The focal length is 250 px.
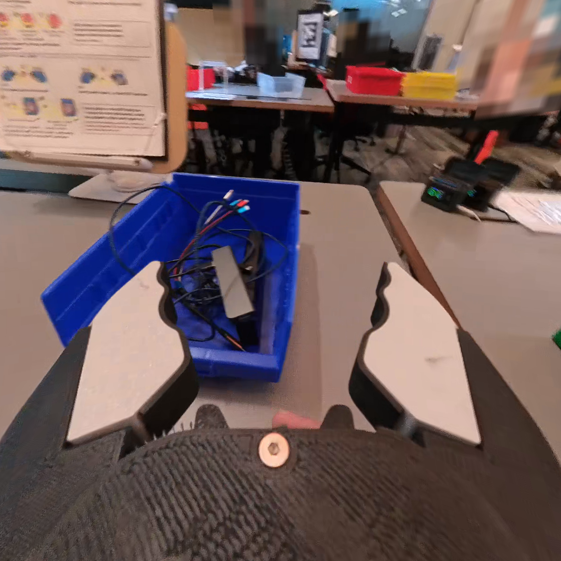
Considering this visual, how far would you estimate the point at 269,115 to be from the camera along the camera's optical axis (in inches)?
61.44

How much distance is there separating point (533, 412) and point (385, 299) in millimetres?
283

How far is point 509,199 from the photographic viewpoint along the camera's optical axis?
60.6 cm

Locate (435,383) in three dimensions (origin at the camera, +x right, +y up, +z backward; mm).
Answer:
(40, -27, -69)

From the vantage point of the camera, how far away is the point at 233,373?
0.241 metres

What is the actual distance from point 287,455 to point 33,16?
0.693m

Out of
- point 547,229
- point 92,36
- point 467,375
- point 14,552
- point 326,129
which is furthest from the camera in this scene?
point 326,129

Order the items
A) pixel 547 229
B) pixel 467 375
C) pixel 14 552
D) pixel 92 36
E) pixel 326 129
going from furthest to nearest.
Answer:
pixel 326 129, pixel 547 229, pixel 92 36, pixel 467 375, pixel 14 552

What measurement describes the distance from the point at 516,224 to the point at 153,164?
0.722 meters

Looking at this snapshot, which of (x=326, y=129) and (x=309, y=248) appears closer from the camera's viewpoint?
(x=309, y=248)

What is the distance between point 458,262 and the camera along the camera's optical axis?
42.3 centimetres

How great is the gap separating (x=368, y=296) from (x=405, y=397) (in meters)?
0.325

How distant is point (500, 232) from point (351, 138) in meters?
1.867

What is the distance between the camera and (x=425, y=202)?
57.3 cm

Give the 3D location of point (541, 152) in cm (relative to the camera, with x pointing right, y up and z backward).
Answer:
(361.6, 179.7, -357.3)

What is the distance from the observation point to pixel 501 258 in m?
0.440

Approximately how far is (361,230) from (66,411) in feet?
1.679

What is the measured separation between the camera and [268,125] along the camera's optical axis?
1583 mm

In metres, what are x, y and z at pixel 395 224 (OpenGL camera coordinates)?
(0.235, 0.117, -0.526)

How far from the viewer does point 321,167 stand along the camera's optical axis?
235.9cm

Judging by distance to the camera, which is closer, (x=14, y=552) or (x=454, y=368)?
(x=14, y=552)

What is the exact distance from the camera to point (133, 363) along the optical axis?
71mm
